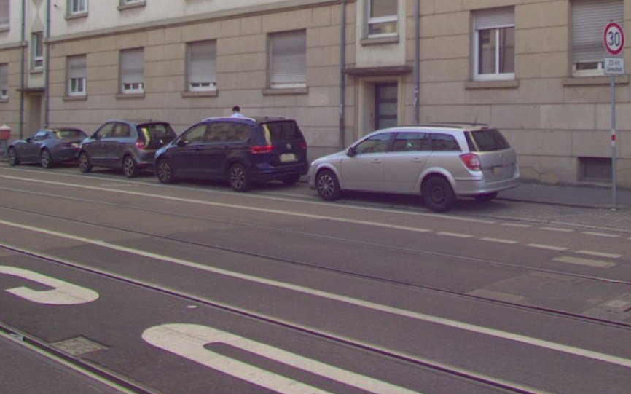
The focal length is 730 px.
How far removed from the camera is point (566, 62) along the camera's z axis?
14.8m

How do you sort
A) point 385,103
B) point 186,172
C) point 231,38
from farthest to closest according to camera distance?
point 231,38 > point 385,103 > point 186,172

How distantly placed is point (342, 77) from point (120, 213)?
30.1ft

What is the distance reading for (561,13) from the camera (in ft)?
48.6

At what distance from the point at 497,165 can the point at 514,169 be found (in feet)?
2.35

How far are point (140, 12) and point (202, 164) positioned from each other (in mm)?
11348

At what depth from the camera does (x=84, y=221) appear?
10.8m

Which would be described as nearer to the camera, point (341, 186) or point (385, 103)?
point (341, 186)

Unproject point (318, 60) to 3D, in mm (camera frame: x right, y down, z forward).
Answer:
(91, -3685, 19966)

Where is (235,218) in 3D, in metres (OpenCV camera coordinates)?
(-1.16, 0.30, 10.93)

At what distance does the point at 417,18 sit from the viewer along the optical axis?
17360mm

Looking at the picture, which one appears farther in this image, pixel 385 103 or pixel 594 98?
pixel 385 103

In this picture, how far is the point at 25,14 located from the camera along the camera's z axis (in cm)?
3257

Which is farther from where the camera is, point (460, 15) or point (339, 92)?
point (339, 92)

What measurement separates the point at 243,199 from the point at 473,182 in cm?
461

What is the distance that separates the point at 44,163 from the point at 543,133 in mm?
15617

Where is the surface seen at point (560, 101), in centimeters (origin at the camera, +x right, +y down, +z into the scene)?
(520, -194, 1500)

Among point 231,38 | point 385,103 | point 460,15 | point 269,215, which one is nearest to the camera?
point 269,215

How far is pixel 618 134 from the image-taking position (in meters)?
14.2

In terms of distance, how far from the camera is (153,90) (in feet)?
84.5

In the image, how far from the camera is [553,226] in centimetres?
1105

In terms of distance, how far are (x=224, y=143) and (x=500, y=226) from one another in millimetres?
7847

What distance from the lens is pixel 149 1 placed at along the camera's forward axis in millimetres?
25697
